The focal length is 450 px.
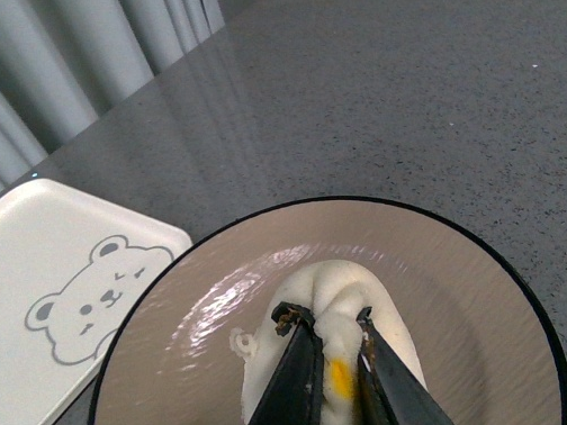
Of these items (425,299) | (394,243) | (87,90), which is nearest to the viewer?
(425,299)

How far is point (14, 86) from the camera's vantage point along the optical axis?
0.533 metres

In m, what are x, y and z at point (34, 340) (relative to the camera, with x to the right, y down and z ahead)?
(-0.186, 0.095, 0.330)

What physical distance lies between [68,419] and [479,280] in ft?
0.842

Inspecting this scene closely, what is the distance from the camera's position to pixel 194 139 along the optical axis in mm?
494

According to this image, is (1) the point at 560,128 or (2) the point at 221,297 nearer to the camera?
(2) the point at 221,297

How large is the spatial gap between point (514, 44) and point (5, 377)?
0.544 metres

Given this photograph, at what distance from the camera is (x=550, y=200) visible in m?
0.300

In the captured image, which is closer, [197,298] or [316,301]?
[316,301]

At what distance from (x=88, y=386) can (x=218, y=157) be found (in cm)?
24.3

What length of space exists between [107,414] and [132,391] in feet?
0.052

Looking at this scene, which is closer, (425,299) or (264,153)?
(425,299)

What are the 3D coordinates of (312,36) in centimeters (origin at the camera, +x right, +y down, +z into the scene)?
(3.9, -23.8, 61.9)

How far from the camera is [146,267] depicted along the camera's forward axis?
1.174ft

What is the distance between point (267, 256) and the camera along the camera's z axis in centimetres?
28.3

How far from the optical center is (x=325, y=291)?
10.0cm

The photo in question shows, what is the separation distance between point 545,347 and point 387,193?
0.184 metres

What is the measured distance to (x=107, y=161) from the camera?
51.4cm

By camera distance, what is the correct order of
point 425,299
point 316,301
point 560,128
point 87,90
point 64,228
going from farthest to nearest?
point 87,90 → point 64,228 → point 560,128 → point 425,299 → point 316,301

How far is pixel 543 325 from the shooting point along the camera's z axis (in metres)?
0.185

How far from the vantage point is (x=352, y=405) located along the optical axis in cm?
7.8

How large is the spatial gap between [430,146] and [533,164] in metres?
0.080

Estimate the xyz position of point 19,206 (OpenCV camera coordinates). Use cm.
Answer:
(-28.7, -0.7, 48.9)
